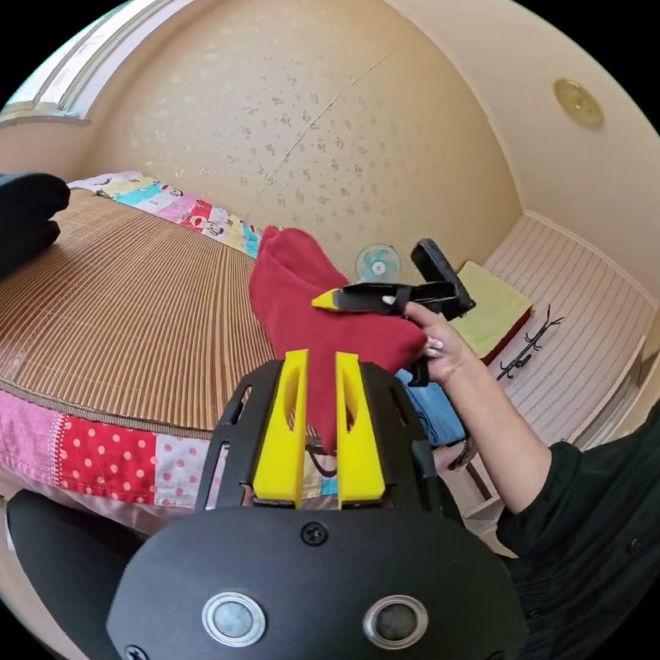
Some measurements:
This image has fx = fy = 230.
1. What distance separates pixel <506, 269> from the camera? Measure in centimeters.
254.2 cm
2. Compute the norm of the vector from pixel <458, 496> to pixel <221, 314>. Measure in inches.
114.3 in
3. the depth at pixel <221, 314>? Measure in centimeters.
53.4 cm
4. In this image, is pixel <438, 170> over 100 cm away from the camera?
Yes
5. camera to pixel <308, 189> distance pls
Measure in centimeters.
172.3 cm
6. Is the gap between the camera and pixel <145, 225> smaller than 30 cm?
No
